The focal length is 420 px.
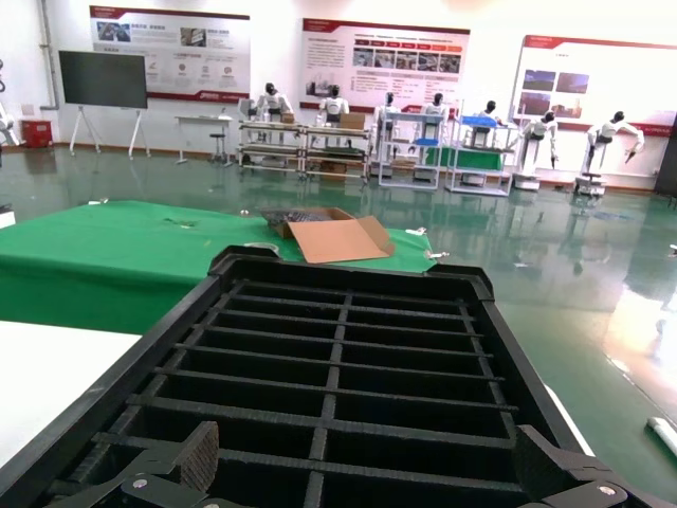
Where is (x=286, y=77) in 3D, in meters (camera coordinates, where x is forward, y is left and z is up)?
(6.499, 0.860, 2.814)

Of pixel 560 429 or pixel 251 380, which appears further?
pixel 251 380

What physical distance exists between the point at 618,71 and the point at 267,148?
5183 mm

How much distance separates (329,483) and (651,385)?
8.371 feet

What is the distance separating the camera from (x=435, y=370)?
1.238 ft

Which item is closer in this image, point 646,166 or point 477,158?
point 477,158

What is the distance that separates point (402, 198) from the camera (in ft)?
17.918

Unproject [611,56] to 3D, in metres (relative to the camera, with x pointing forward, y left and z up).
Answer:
(5.819, -3.851, 2.842)

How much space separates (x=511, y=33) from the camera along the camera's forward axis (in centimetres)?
589.6

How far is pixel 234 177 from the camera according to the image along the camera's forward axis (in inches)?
230.89

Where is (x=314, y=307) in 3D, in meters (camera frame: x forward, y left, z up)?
(0.471, 0.030, -0.057)

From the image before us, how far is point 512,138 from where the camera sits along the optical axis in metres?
5.937

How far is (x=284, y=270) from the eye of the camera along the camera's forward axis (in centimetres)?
52.5

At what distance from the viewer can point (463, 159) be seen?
217.70 inches

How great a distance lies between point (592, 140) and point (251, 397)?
671.0cm

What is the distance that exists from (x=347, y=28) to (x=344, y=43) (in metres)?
0.223

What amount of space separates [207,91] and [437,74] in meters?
3.606

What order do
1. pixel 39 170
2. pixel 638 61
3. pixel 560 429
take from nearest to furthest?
pixel 560 429 < pixel 39 170 < pixel 638 61

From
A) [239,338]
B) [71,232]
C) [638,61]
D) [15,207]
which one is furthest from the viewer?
[638,61]

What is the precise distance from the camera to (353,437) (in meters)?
0.265

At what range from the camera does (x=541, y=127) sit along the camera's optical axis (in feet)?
18.599

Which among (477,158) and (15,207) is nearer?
(15,207)

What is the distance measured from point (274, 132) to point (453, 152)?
103.45 inches
